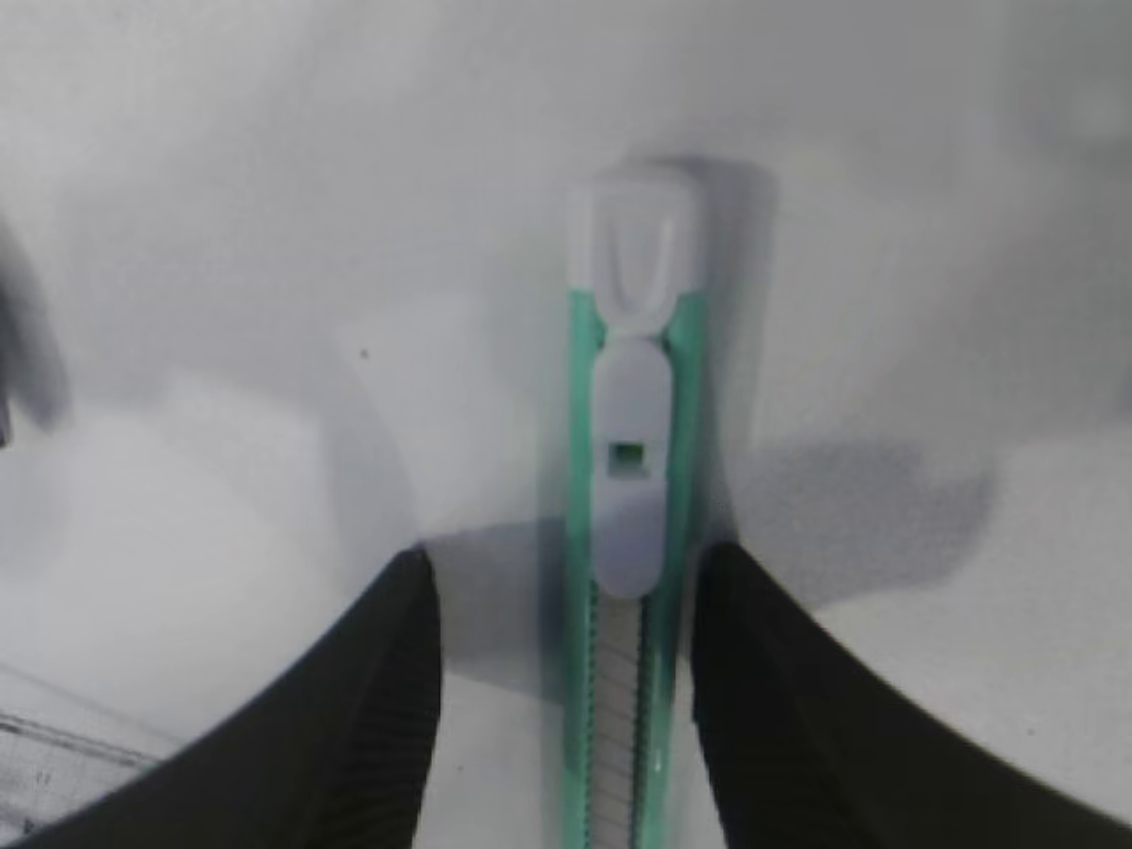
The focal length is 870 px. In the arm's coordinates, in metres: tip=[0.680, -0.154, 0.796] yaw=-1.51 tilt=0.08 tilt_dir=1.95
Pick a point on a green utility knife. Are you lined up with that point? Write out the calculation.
Green utility knife: at (639, 220)
Where the gripper would land: (560, 573)
Offset right in the picture: about 0.008 m
Offset up in the picture: about 0.053 m
Picture right, in the arm's axes = (cos(yaw), sin(yaw)) = (cos(-1.51), sin(-1.51)) = (0.061, -0.998)
Picture up, in the arm's axes = (-sin(yaw), cos(yaw)) = (0.998, 0.061)
Move = offset right * picture right + offset up * picture up = 0.008 * (0.061, -0.998) + 0.053 * (0.998, 0.061) = (0.053, -0.005) m
New position = tip + move = (0.680, -0.154) + (0.053, -0.005) = (0.733, -0.159) m
Distance to move = sqrt(0.053^2 + (-0.005)^2) = 0.053 m
Lined up (within 0.02 m)? 0.053 >= 0.02, so no
